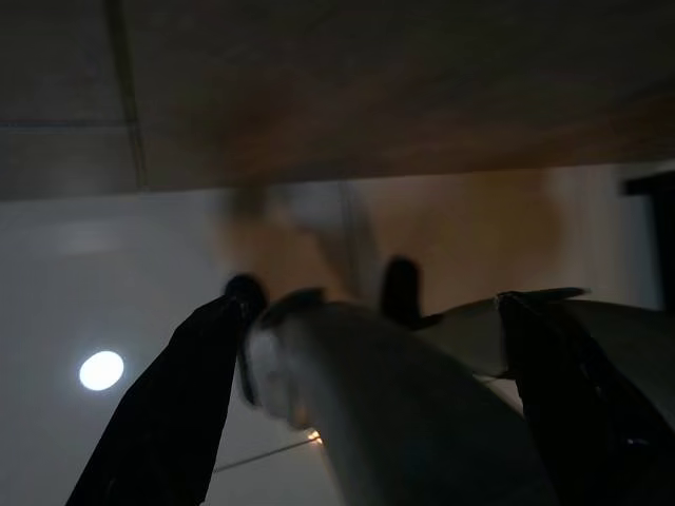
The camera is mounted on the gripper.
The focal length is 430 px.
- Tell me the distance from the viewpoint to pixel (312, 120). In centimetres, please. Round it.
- Roughly 35cm.
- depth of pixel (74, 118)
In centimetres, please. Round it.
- Roughly 28cm.
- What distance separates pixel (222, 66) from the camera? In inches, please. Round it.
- Roughly 9in.
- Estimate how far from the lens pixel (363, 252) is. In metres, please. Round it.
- Roughly 0.69m.
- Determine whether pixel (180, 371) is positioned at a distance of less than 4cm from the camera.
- No.
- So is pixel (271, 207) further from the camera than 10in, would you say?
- Yes.
